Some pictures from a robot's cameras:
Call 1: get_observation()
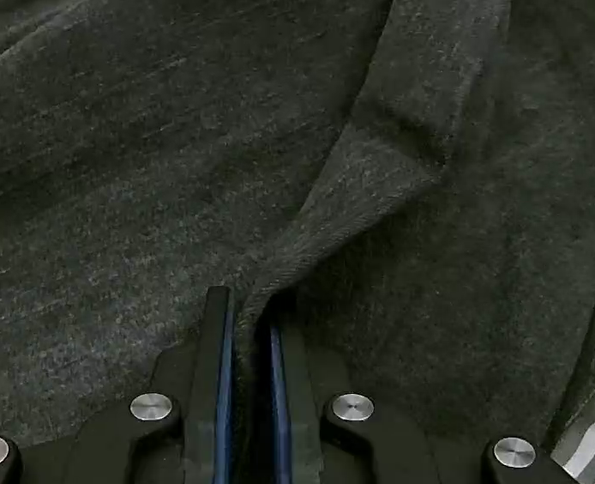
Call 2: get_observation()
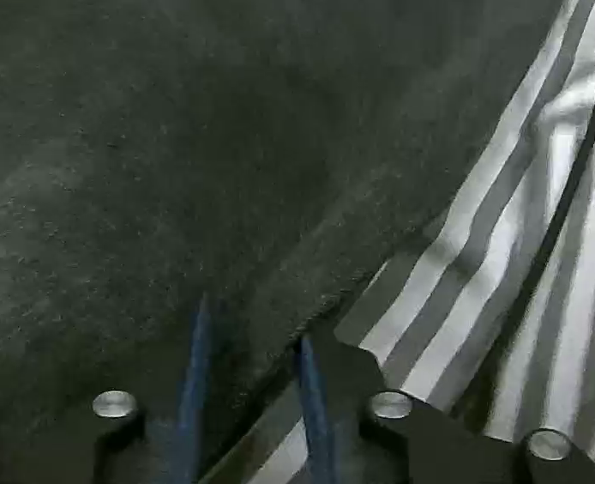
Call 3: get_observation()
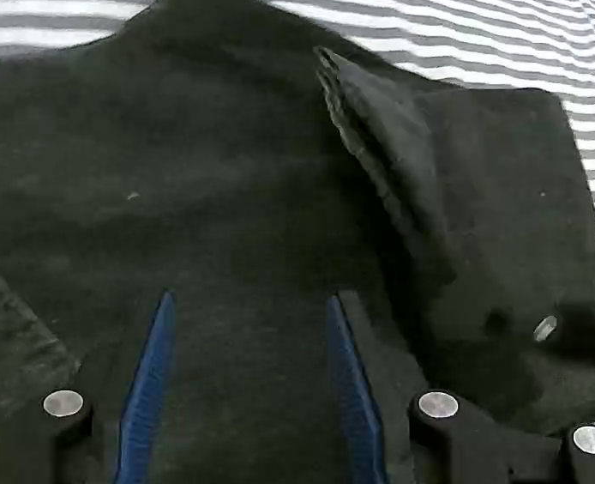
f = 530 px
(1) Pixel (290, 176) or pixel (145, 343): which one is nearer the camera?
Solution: Pixel (145, 343).
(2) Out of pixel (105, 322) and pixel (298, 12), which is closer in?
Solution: Pixel (105, 322).
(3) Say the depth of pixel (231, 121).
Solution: 20.8 cm.
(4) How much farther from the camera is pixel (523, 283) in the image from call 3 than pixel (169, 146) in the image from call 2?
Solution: 11.0 cm.
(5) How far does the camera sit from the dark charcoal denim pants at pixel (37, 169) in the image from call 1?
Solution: 12.8 cm.
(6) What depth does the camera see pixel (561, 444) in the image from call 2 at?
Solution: 7.4 cm.
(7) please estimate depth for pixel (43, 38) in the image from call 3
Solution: 18.6 cm.
